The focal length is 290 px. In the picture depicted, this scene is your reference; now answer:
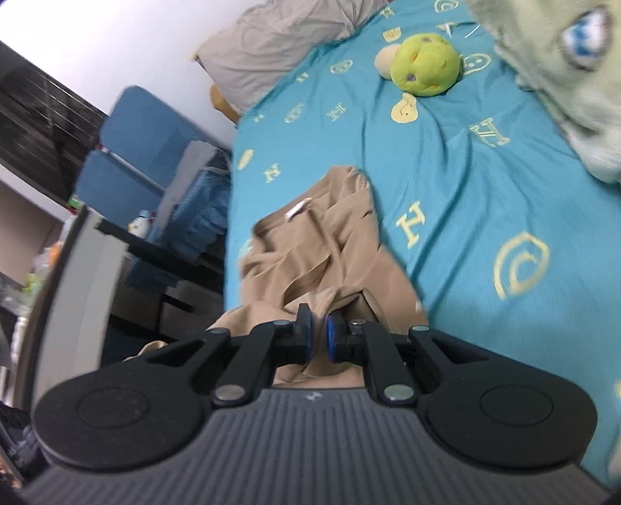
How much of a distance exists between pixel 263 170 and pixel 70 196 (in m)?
1.68

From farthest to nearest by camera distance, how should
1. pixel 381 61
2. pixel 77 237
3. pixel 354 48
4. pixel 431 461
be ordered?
pixel 354 48, pixel 77 237, pixel 381 61, pixel 431 461

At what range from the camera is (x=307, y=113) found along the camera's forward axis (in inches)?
26.54

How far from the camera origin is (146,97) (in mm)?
1034

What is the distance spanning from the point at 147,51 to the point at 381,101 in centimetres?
108.0

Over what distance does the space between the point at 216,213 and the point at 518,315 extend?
1.07 m

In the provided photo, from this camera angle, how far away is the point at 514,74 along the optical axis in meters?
0.32

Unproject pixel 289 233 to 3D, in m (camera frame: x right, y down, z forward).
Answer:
(-0.043, -0.013, 0.465)

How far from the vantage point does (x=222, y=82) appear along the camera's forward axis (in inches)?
35.68

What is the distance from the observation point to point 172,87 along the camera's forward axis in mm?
1041

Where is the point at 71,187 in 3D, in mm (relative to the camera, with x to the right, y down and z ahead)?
(-1611, -354, 1367)

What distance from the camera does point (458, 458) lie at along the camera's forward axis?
0.04m

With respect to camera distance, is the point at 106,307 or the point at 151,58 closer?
the point at 106,307

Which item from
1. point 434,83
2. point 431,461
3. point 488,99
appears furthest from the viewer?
point 434,83

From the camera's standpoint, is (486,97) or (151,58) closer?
(486,97)

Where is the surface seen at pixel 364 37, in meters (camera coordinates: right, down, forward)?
(0.149, -0.629, 0.719)

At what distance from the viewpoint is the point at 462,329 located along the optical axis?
0.24 m

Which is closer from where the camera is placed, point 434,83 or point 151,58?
point 434,83

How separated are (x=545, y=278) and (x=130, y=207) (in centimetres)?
170.0

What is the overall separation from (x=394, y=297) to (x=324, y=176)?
0.27 meters

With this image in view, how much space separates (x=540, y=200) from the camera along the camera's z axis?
24.4cm

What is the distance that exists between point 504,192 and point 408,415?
0.31 metres

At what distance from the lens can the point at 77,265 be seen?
57.1 centimetres
